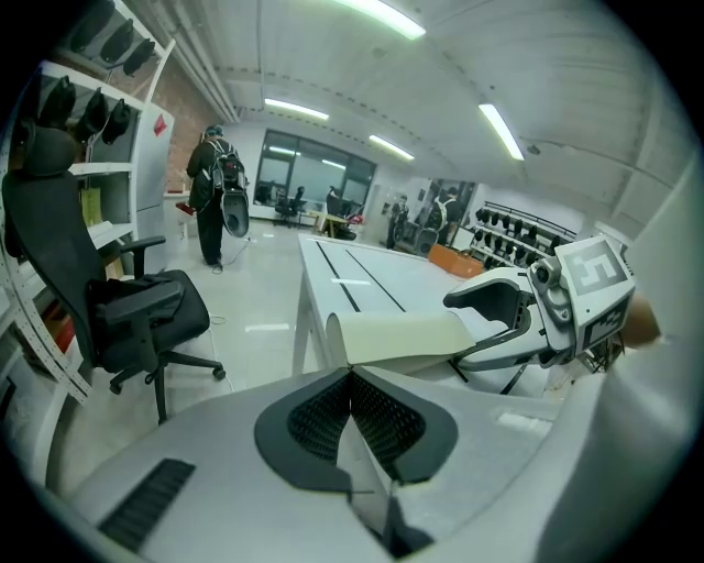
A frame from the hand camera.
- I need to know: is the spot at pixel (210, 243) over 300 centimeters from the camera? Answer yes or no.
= no
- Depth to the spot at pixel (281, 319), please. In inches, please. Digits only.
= 49.5
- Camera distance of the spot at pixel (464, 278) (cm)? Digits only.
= 63.6
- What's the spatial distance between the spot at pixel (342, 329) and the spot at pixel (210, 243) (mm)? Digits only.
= 2154
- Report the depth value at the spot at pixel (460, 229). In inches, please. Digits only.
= 101.3
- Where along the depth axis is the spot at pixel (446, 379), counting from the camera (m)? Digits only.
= 0.136
